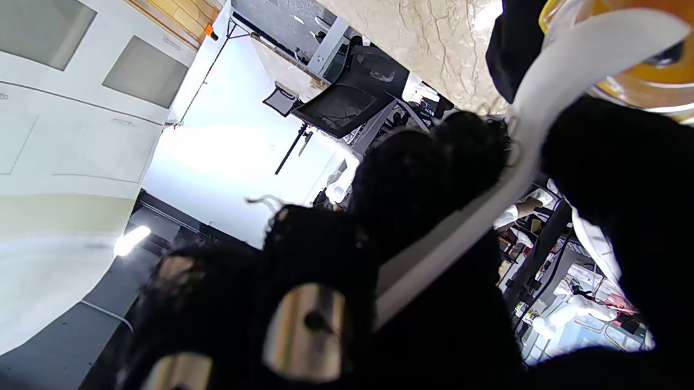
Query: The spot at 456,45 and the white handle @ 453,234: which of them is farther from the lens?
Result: the spot at 456,45
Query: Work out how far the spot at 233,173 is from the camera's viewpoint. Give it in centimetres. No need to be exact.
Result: 415 cm
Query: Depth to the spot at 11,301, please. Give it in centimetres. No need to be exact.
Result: 73 cm
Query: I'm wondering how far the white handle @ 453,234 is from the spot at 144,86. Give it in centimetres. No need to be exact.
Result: 91 cm
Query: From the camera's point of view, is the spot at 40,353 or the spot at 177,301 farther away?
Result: the spot at 40,353
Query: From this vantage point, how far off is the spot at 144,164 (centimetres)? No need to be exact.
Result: 93 cm
